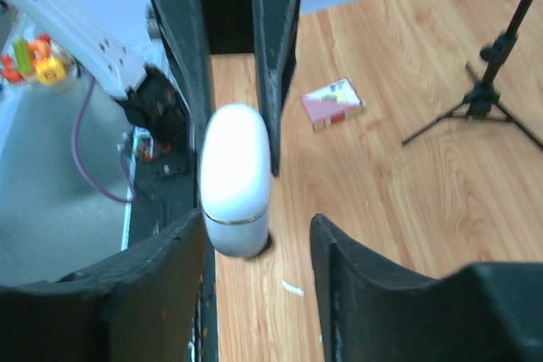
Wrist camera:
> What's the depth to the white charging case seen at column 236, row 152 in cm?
About 10.0 centimetres.
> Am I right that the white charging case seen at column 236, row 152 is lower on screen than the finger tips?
No.
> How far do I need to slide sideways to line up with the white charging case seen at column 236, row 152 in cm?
From here, 0.4 centimetres to the left.
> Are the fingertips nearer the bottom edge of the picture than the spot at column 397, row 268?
No.
